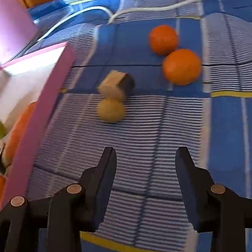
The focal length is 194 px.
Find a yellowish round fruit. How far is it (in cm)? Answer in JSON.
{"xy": [111, 110], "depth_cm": 18.6}
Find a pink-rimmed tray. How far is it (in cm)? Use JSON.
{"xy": [46, 101], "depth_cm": 21.0}
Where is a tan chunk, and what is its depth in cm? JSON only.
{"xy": [115, 83], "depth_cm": 19.3}
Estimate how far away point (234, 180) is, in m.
0.129
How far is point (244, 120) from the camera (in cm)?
16.3
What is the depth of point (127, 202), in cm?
13.8
